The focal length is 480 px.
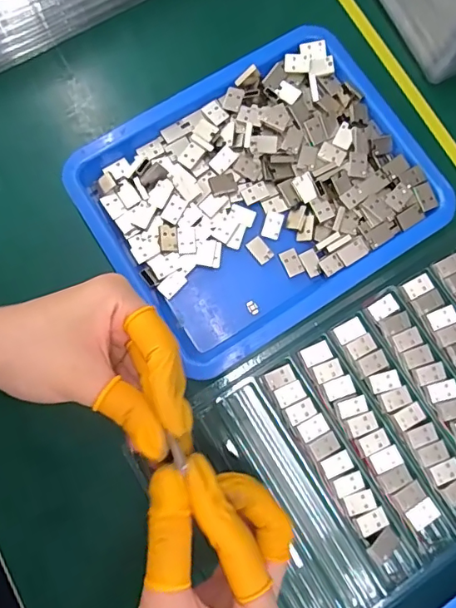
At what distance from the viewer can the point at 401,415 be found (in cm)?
31.7

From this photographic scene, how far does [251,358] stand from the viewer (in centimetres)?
32.6

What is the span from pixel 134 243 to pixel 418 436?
221 millimetres

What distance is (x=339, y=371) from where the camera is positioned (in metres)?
0.32

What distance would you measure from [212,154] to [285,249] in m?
0.08

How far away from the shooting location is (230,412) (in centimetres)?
31.8

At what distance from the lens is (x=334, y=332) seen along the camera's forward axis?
324mm

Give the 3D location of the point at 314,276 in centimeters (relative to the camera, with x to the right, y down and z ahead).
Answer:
(5.8, -1.9, 32.7)

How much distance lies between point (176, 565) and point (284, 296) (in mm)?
170

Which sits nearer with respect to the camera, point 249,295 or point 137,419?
point 137,419

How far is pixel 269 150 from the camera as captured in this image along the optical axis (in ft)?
1.06

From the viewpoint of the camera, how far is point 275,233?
1.073 feet

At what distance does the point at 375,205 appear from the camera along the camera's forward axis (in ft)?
1.03

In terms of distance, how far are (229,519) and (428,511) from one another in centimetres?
14.9

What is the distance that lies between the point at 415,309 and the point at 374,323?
2.9 centimetres

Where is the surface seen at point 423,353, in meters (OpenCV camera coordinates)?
(0.128, 0.032, 0.320)

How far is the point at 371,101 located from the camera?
1.065ft

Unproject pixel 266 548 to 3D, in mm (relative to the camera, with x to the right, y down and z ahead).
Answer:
(19, 121, 252)

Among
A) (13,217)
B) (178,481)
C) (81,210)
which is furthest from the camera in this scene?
(13,217)

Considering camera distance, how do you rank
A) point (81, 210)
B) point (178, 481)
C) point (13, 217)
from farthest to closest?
point (13, 217) > point (81, 210) > point (178, 481)

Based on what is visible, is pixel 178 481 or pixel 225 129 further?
pixel 225 129

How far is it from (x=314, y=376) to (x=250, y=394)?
0.04 meters
